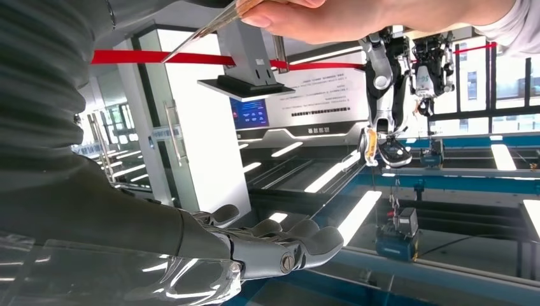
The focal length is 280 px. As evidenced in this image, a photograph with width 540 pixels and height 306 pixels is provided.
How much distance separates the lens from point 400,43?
1.747 meters

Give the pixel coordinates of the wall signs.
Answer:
(325, 110)

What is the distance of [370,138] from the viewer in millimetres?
2019

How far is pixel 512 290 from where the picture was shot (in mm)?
1835
